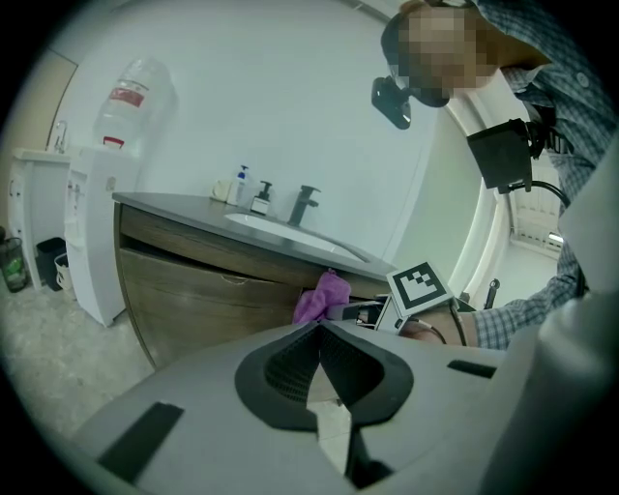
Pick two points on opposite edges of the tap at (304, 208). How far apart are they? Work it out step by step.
Physical span ~ 18.6 cm
Endpoints: (297, 227), (312, 187)
Apparent span = sqrt((312 - 297)**2 + (227 - 187)**2) = 43 px
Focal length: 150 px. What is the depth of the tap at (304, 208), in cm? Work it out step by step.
Depth = focal length * physical span / apparent span = 150 * 18.6 / 43 = 64.9 cm
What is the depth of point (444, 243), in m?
1.234
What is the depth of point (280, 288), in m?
0.261
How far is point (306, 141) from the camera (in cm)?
60.2
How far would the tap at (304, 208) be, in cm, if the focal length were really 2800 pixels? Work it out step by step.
Depth = focal length * physical span / apparent span = 2800 * 18.6 / 43 = 1211.2 cm
